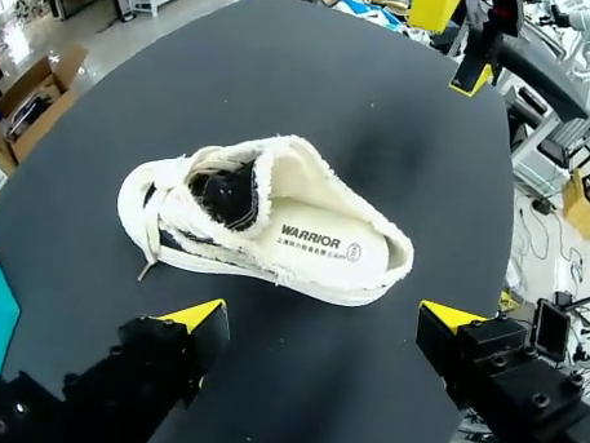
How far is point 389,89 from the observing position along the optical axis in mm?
371

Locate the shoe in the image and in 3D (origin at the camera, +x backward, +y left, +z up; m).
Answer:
[271, 235], at (-0.230, 0.020, -0.012)

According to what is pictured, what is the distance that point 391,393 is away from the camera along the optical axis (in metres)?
0.197

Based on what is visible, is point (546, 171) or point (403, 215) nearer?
point (403, 215)

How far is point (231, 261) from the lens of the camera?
215 mm

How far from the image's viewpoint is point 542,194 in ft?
4.047

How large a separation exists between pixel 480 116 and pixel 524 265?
4.167 ft

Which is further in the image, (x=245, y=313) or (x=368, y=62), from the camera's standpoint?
(x=368, y=62)

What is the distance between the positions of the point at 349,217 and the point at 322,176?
2.11 inches

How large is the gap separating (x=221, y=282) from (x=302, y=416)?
0.136 m

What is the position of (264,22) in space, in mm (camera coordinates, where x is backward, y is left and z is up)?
(-449, 75, 403)

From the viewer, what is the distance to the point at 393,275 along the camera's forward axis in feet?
0.651

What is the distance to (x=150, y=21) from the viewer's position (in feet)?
6.182

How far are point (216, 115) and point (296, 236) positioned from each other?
198 millimetres

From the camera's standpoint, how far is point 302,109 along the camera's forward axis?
331 millimetres

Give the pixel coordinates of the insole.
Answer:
(322, 244)

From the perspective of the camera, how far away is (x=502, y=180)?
31.6 centimetres

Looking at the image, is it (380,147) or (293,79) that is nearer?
(380,147)

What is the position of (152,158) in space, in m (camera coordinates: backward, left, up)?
(-0.283, 0.168, 0.071)
